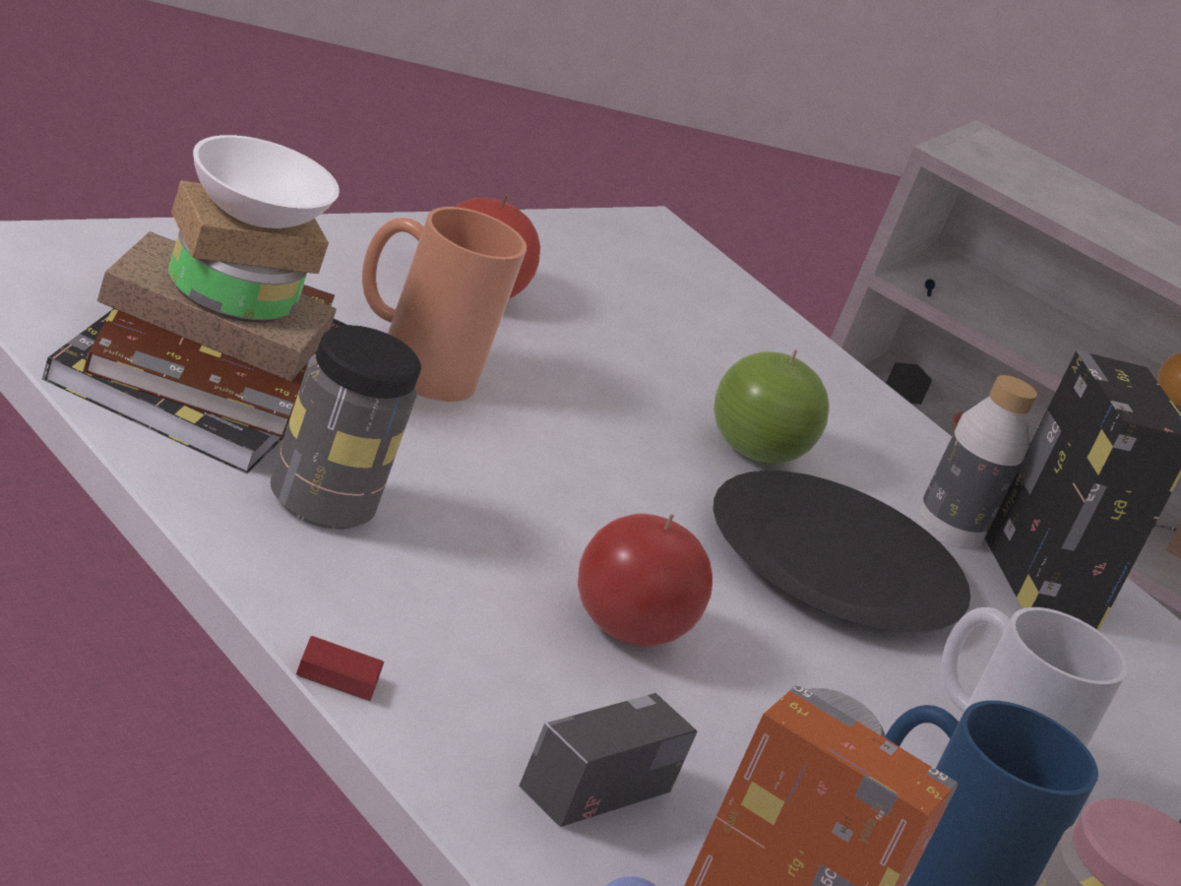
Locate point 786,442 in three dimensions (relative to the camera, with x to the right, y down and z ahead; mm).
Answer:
(137, 0, 1714)

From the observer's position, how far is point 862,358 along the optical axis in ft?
9.37

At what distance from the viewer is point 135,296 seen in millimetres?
1549

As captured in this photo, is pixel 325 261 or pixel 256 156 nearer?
pixel 256 156

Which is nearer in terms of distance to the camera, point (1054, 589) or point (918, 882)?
point (918, 882)

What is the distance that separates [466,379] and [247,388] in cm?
19.2

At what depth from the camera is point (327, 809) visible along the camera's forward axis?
2.60 metres

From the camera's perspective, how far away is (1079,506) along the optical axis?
1648mm

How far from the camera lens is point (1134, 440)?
5.321ft

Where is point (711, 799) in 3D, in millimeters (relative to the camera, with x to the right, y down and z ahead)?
(67, 199, 1371)

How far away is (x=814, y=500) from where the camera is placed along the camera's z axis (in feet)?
5.60

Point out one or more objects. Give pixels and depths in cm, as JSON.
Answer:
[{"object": "block", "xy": [340, 667], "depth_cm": 133.6}]

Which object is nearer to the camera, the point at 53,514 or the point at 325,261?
the point at 325,261

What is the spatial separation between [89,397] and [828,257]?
3.04 meters

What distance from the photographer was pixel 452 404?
1670 millimetres

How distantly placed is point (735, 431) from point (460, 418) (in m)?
0.20

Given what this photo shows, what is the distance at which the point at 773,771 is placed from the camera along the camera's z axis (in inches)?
44.98

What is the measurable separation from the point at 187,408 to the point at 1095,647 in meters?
0.57
